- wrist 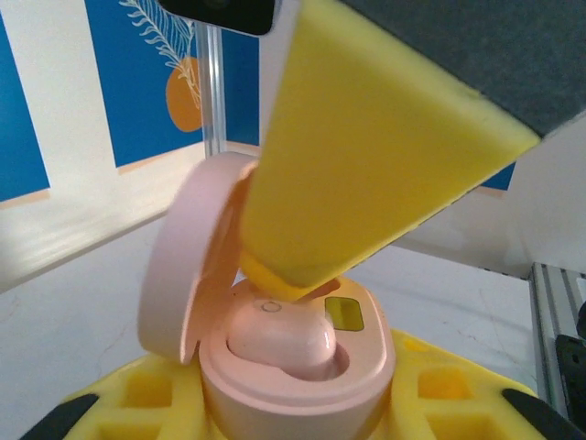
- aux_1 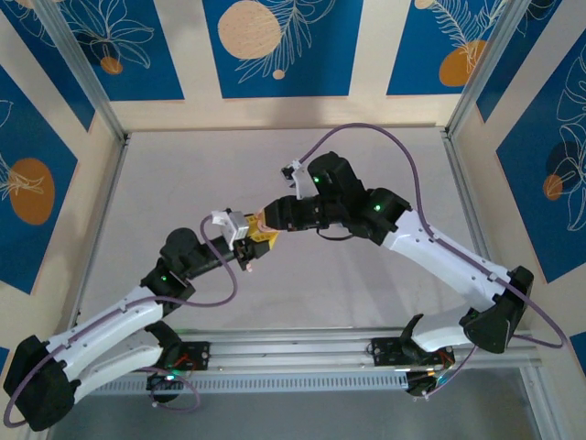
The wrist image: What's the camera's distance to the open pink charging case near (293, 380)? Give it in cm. ~6.0 cm
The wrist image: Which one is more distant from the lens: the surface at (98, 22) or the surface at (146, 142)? The surface at (146, 142)
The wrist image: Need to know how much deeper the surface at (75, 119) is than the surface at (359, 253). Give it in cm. ~54.2 cm
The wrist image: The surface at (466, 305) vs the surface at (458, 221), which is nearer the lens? The surface at (466, 305)
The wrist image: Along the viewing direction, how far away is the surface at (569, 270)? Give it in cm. ~64.2 cm
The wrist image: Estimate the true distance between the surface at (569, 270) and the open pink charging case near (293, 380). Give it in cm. ~76.7 cm
